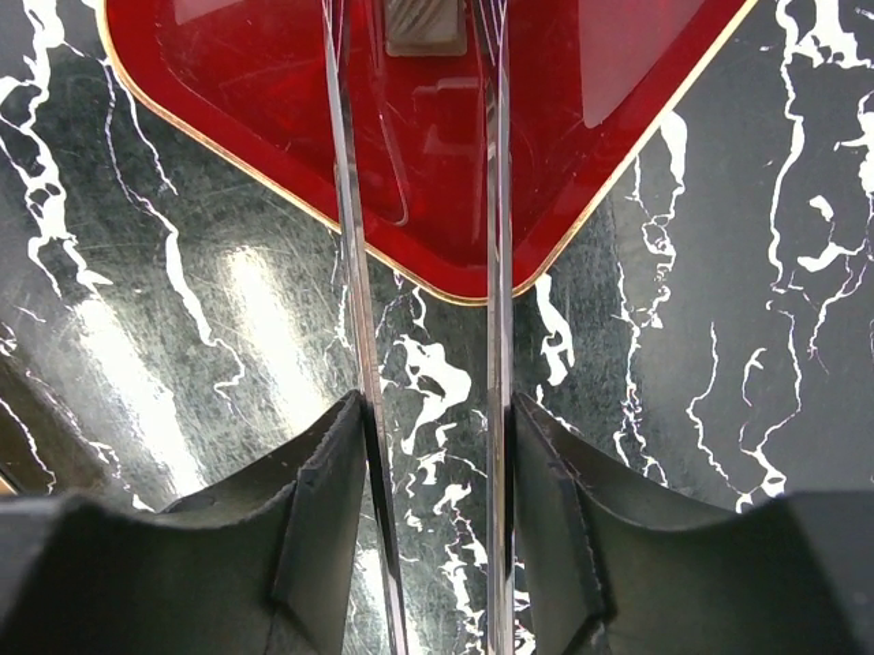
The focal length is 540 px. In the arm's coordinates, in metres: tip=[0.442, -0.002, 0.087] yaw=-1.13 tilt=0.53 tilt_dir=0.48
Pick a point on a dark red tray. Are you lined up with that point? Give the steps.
Dark red tray: at (228, 68)
Where the gripper would land: (442, 318)
Offset right in the picture ≈ -0.074 m
Offset up in the picture ≈ 0.094 m
Picture right, in the arm's axes = (cos(yaw), sin(yaw)) = (cos(-1.13), sin(-1.13)) = (0.427, -0.904)
Picture up, in the arm's axes = (-sin(yaw), cos(yaw)) = (0.904, 0.427)
Move = offset right × picture right + offset up × picture up = -0.074 × (0.427, -0.904) + 0.094 × (0.904, 0.427) = (0.053, 0.107) m
Target = tip + move = (0.442, -0.002) + (0.053, 0.107) = (0.495, 0.105) m
Length of the move = √(0.053² + 0.107²) = 0.119 m
Lined up (within 0.02 m)? 0.119 ≥ 0.02, so no
